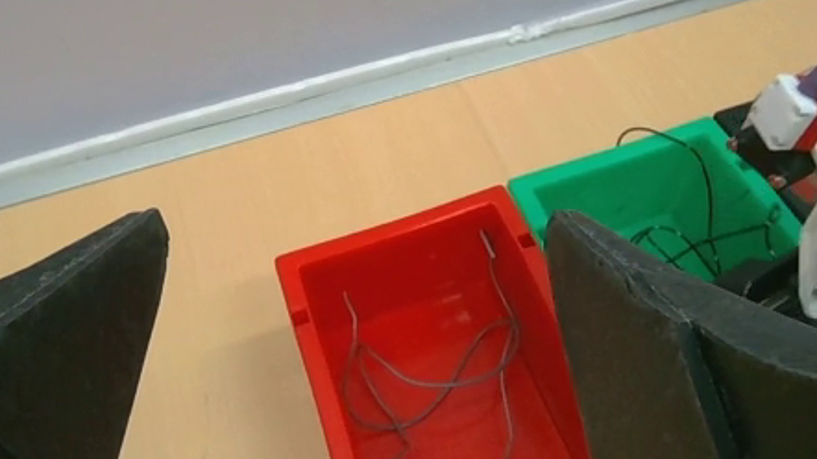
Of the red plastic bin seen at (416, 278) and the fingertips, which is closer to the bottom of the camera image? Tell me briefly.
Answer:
The red plastic bin seen at (416, 278) is closer to the bottom edge than the fingertips.
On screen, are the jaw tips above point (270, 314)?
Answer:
Yes.
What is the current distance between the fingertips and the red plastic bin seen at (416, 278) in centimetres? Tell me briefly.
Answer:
About 23.9 cm straight-line.
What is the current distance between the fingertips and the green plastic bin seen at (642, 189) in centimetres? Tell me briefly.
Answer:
About 28.4 cm straight-line.
